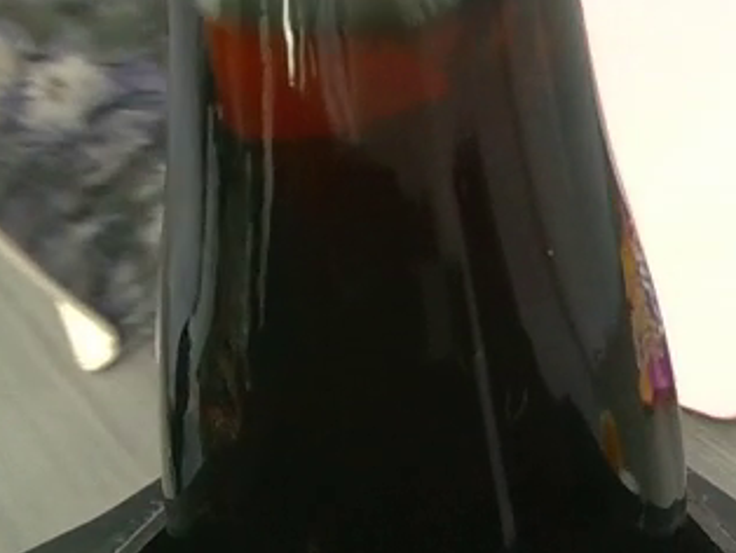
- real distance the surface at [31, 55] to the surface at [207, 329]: 34 centimetres.
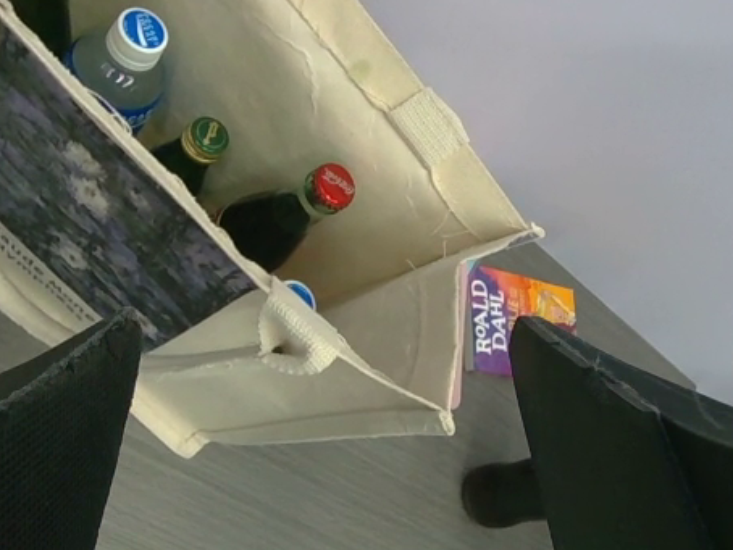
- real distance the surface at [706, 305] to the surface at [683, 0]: 46 centimetres.
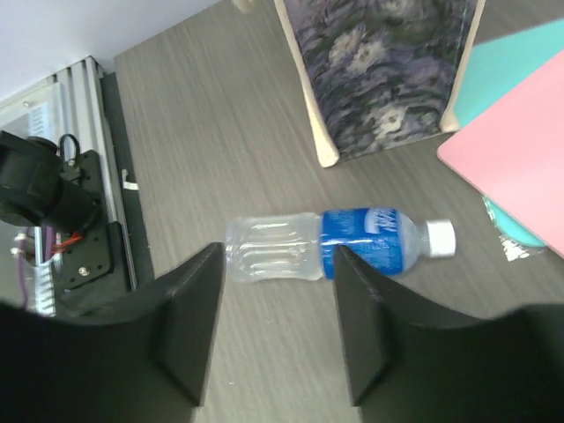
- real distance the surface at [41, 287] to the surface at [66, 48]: 40 centimetres.
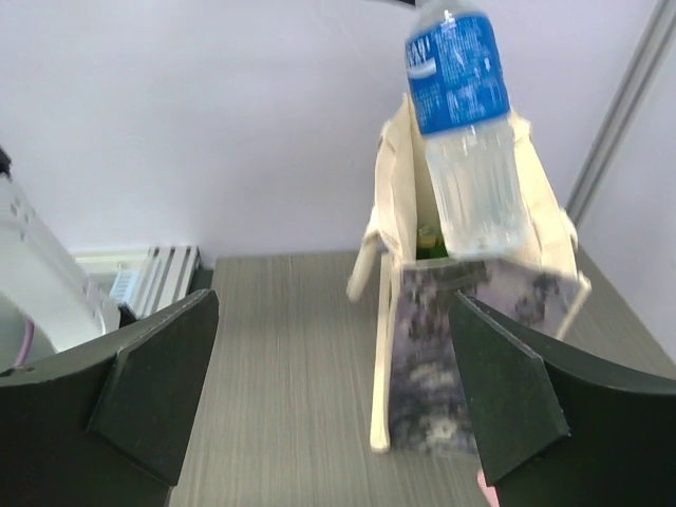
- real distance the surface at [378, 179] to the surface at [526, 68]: 35 centimetres.
